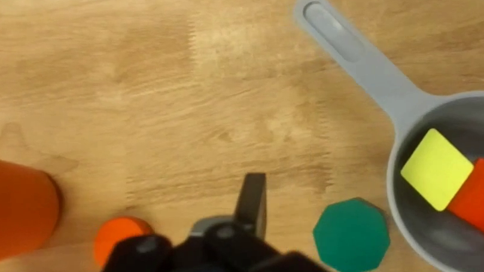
The yellow block @ [438, 168] less wide than 0.5 inches? True or false?
Answer:
False
Can you measure the orange block @ [475, 204] to the yellow block @ [438, 168] (inches)? No need to be exact. Leave out the unit.
Answer:
1
